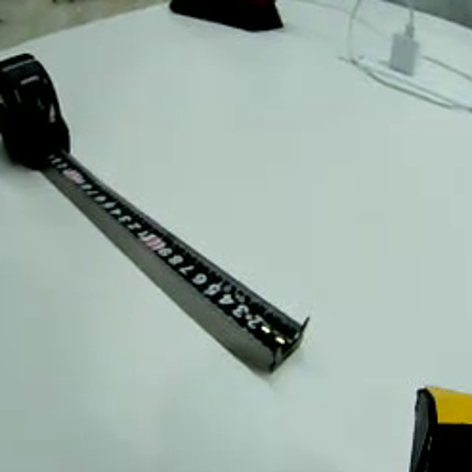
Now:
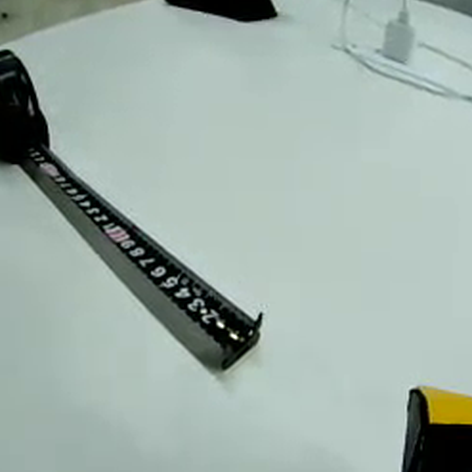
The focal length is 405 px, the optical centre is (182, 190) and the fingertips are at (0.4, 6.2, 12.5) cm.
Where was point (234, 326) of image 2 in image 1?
[280, 330]
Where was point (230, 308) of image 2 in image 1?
[275, 313]
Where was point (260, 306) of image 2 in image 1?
[305, 311]
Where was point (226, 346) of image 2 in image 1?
[275, 350]
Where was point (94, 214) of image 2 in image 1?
[127, 222]
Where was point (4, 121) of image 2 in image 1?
[26, 126]
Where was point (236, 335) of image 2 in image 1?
[282, 339]
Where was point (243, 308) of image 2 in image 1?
[288, 313]
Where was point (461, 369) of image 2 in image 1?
out of view
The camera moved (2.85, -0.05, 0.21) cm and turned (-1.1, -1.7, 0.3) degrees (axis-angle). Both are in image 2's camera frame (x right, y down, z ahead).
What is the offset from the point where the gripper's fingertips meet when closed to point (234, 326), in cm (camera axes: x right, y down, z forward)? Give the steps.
Match in image 1: (280, 330)
Lens distortion: large, but it has little effect on this depth
Corrected for the turn = (280, 330) rotated by (1.1, 1.7, -0.3) degrees = (293, 322)
Disparity in x = 293 - 234 = 59 px
Pixels from centre = 293 - 182 = 111 px
Depth = (focal length · move right - pixels from centre · move ahead) / disparity = (405 · 2.85 - 111 · 0.21) / 59 = (1154.25 - 23.31) / 59 = 1130.94 / 59 = 19.2 cm
Right of the camera ≈ 2.6 cm
Down from the camera ≈ 6.7 cm
Offset = (right, down, depth) - fingertips = (2.6, 6.7, 19.2) - (0.4, 6.2, 12.5) = (2.2, 0.5, 6.7) cm
Between the fingers? no
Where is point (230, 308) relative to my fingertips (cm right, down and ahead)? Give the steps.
Match in image 1: (275, 313)
Lens distortion: small
Corrected for the turn = (275, 313) rotated by (1.1, 1.7, -0.3) degrees = (288, 305)
Disparity in x = 288 - 230 = 58 px
Pixels from centre = 288 - 182 = 106 px
Depth = (focal length · move right - pixels from centre · move ahead) / disparity = (405 · 2.85 - 106 · 0.21) / 58 = (1154.25 - 22.26) / 58 = 1131.99 / 58 = 19.5 cm
Right of the camera ≈ 2.4 cm
Down from the camera ≈ 5.9 cm
Offset = (right, down, depth) - fingertips = (2.4, 5.9, 19.5) - (0.4, 6.2, 12.5) = (2.0, -0.3, 7.0) cm
Between the fingers? no
